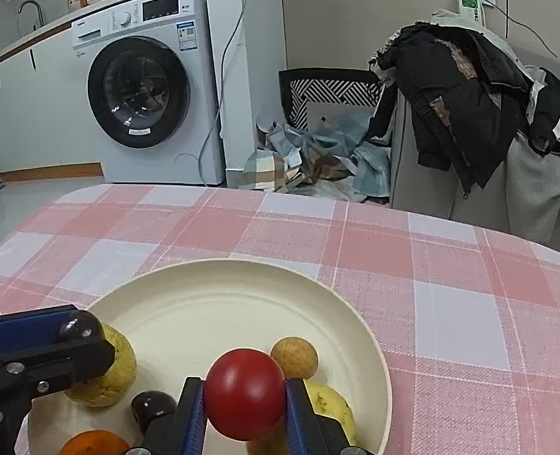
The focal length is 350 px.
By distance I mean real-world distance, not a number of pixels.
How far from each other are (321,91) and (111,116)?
91.7 centimetres

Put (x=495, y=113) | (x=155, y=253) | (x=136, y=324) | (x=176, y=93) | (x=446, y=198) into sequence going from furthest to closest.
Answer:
(x=176, y=93) > (x=446, y=198) > (x=495, y=113) > (x=155, y=253) > (x=136, y=324)

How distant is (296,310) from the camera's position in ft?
0.708

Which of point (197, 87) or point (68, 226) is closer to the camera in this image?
point (68, 226)

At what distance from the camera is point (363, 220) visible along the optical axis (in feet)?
1.083

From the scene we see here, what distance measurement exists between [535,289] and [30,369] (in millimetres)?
347

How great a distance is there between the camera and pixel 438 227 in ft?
1.046

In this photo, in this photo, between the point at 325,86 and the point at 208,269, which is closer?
the point at 208,269

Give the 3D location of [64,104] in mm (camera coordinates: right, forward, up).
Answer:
(-992, 1391, 649)

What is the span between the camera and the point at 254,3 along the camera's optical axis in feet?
3.597

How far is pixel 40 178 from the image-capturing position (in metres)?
1.696

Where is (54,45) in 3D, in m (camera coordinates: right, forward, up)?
(-0.973, 1.218, 0.914)

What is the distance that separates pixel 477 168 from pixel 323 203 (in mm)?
652

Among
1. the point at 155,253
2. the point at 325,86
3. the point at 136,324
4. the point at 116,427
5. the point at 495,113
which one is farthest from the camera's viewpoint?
the point at 325,86

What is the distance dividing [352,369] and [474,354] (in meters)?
0.092

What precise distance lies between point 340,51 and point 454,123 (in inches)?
36.30

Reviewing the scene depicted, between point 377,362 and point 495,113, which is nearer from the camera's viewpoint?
point 377,362

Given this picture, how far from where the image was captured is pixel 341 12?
4.467 feet

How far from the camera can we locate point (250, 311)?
0.725 feet

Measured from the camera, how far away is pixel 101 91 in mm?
1194

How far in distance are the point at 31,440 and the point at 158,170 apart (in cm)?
133.6

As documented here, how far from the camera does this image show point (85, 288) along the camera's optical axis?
258 mm

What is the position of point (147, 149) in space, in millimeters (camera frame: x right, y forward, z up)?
(-512, 1316, 329)
